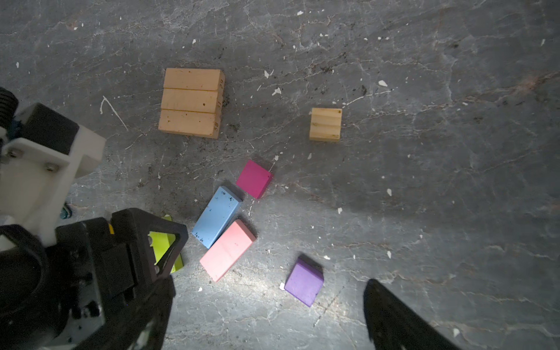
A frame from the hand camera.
How far is the pink block @ x=236, y=239 from where the fingertips are (cm)? approx. 11.9 cm
Fingertips: closer than 30 cm to the light blue block @ x=224, y=204? yes
For this frame, decide whether the end effector is aligned with the small tan cube @ x=325, y=117 to within 3.6 cm. no
How far apart are the jaw tips and the purple block @ x=306, y=280 (cm)? approx. 11.2 cm
